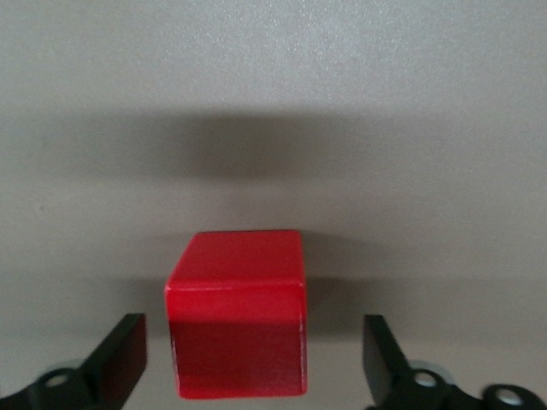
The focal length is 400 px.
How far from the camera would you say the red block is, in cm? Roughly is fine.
13cm

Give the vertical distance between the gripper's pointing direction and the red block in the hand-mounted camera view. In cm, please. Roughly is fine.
up by 3cm

